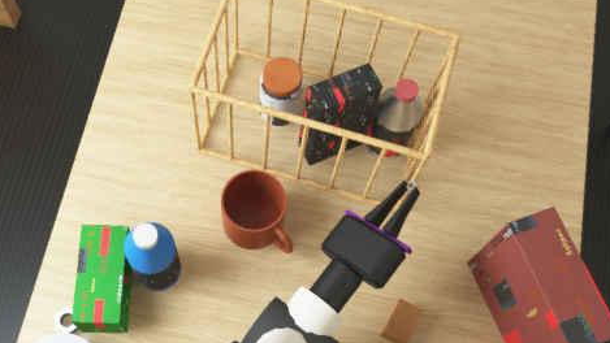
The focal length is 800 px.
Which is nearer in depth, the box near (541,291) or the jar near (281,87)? the box
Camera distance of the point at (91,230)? 1.074 m
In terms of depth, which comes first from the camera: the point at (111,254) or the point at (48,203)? the point at (111,254)
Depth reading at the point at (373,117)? 1.149 m
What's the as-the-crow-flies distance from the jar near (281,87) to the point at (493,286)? 0.401 m
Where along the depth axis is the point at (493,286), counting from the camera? 1.109 m
